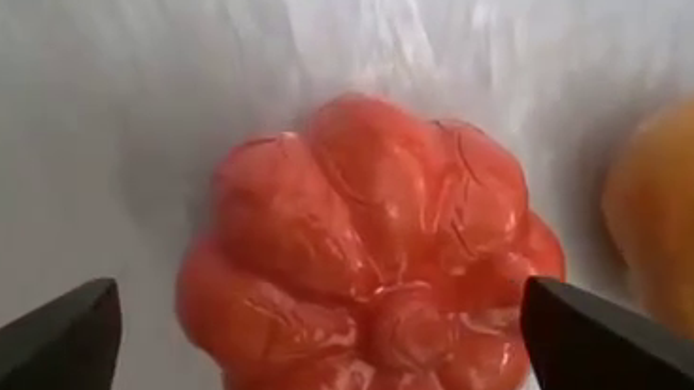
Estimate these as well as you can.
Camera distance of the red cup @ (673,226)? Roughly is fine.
I can't answer that: there isn't a red cup in the photo.
Locate the red pumpkin with one point.
(363,276)
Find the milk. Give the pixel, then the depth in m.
I don't see any milk in this image.
